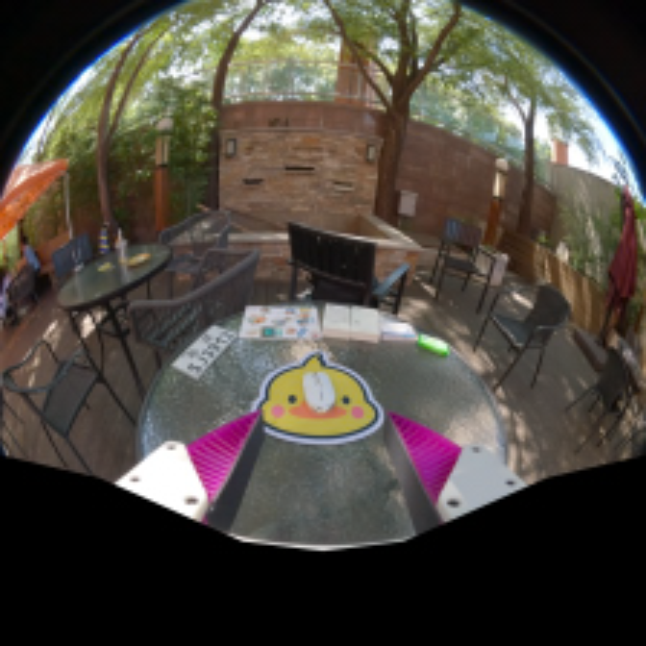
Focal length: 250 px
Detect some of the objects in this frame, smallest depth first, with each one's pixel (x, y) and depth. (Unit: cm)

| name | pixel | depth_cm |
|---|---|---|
| round glass table | [341, 494] | 31.7 |
| yellow duck mouse pad | [315, 399] | 44.5 |
| white computer mouse | [318, 387] | 46.6 |
| white paper sign | [214, 341] | 57.6 |
| green highlighter | [431, 344] | 62.5 |
| open white book | [341, 321] | 66.1 |
| sticker sheet | [258, 321] | 66.5 |
| black patio chair | [160, 324] | 99.1 |
| black patio chair | [341, 269] | 115.1 |
| lamp post | [162, 139] | 200.6 |
| lamp post | [500, 180] | 276.4 |
| black patio chair | [459, 249] | 370.4 |

